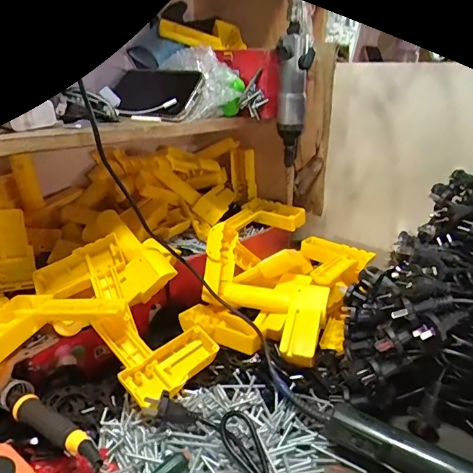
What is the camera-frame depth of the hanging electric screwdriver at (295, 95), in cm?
61.0
